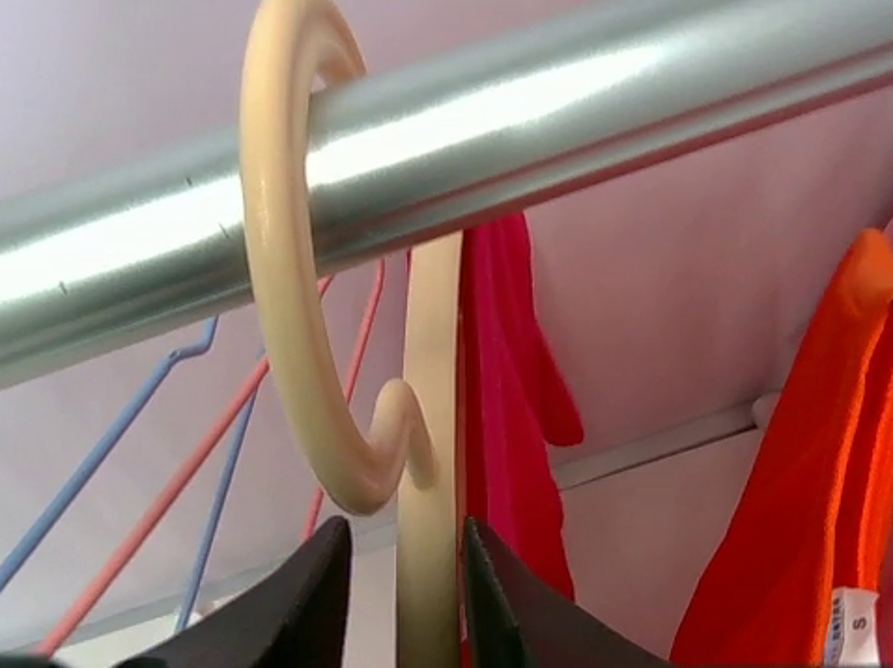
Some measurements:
Question: lateral delta fingertips to the rail at [555, 120]
Give it in m.
Answer: right: 0.018 meters

